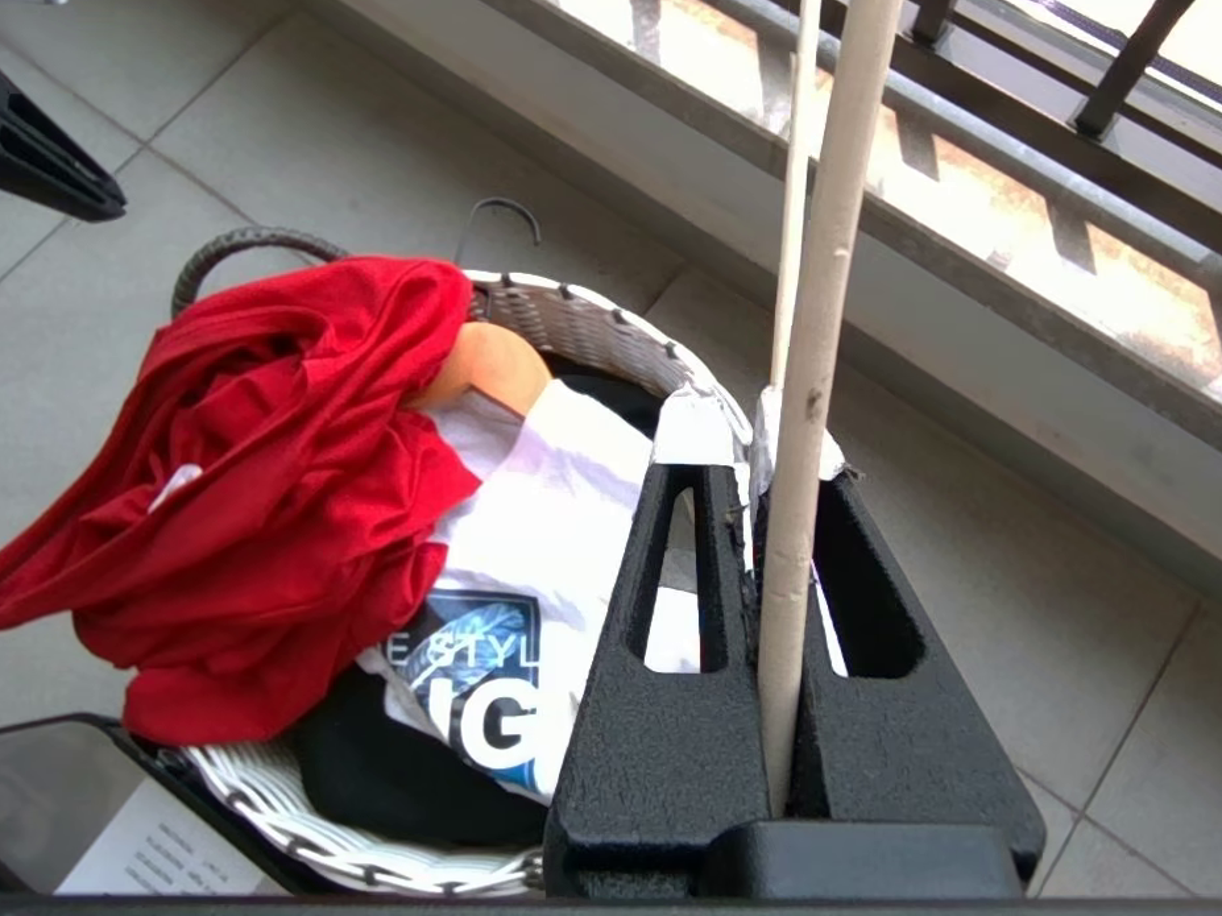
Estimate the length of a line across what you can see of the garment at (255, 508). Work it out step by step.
Actual size ≈ 26.8 cm
Edges: (129, 666), (451, 267)
Size in pixels = sqrt((451 - 129)^2 + (666 - 267)^2) = 513 px
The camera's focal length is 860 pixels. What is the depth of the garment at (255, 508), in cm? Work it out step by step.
Distance from the camera = focal length * actual size / size in pixels = 860 * 26.8 / 513 = 44.9 cm
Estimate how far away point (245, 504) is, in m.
0.400
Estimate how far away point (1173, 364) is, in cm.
57.1
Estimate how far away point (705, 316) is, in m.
0.895
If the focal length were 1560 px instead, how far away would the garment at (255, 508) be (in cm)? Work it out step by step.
Distance from the camera = focal length * actual size / size in pixels = 1560 * 26.8 / 513 = 81.5 cm
